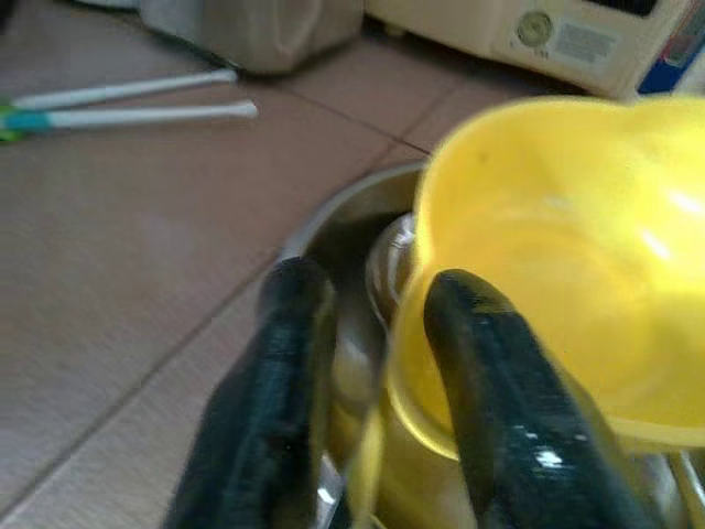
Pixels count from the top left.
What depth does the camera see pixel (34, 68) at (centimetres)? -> Roughly 24.0cm from the viewpoint.
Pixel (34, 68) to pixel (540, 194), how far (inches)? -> About 10.6in.
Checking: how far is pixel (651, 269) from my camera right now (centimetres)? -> About 15.8cm from the camera.
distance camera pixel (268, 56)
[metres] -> It's roughly 0.245m from the lens.
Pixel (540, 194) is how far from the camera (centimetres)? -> 16.5cm or so.
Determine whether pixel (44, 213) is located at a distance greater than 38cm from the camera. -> no
